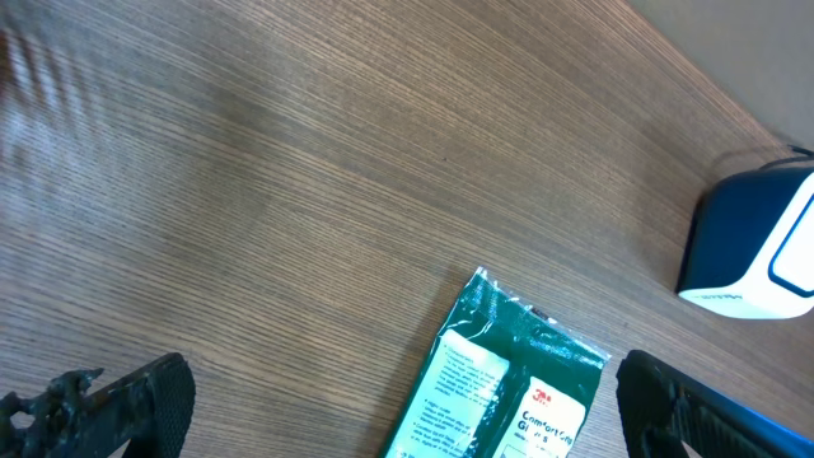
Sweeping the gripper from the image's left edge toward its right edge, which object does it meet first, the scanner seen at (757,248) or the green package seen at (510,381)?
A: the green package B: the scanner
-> A
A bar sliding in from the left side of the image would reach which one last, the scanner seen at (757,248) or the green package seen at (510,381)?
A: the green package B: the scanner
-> B
